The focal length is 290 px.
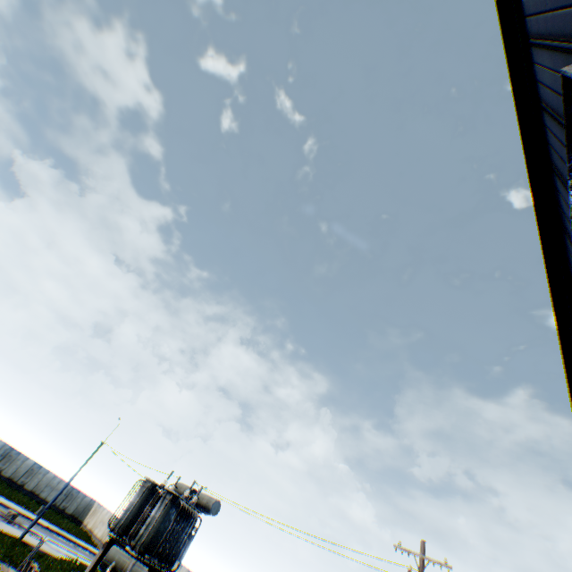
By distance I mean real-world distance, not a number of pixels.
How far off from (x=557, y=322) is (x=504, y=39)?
7.44 meters

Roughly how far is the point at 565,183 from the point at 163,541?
21424mm

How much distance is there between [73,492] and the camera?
4425 cm

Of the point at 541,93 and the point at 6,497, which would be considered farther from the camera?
the point at 6,497

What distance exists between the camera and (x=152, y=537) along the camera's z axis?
1447 cm

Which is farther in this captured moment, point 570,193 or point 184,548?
point 184,548

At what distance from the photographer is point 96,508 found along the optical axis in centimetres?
4484

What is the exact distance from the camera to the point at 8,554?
18203 mm

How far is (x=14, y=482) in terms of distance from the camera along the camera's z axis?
39.5 meters

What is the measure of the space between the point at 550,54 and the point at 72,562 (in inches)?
1443

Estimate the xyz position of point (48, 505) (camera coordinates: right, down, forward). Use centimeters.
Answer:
(-1964, 1816, 2367)

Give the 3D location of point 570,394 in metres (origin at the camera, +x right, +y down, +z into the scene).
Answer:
(7.71, 2.94, 7.75)

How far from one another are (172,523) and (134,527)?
6.71 feet

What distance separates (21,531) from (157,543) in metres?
20.1

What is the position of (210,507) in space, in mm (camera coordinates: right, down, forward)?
(-4448, 13028, 16844)

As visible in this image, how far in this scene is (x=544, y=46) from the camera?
537 centimetres

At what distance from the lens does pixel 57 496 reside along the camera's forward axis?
79.3 ft

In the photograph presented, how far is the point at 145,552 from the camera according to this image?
14.1 metres

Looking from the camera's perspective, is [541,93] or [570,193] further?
[541,93]

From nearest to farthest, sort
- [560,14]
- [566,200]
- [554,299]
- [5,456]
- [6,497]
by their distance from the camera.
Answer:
[560,14], [566,200], [554,299], [6,497], [5,456]

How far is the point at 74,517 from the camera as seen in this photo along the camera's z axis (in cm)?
4388

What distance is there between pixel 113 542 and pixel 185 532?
373cm

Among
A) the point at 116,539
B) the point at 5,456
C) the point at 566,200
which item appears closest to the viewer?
the point at 566,200
